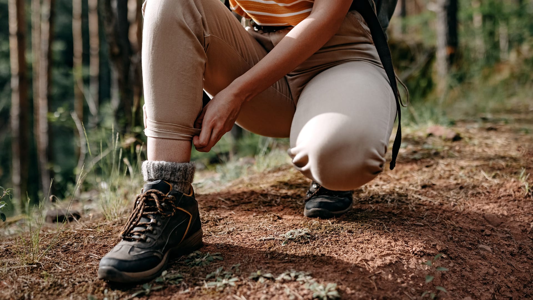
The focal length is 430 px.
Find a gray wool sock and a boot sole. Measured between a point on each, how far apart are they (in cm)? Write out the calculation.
Gray wool sock: pixel (170, 173), depth ≈ 79.5 cm
Boot sole: pixel (158, 269), depth ≈ 76.8 cm
Offset in the image plane ≈ 16.8 cm
Depth offset = 79.5 − 76.8 = 2.7 cm
Distance = √(offset in the image plane² + depth offset²) = √(16.8² + 2.7²) = 17.0 cm
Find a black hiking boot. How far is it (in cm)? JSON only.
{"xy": [153, 234], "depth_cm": 78.0}
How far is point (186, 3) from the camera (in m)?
0.822
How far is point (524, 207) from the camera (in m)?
1.085
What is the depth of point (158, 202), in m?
0.779
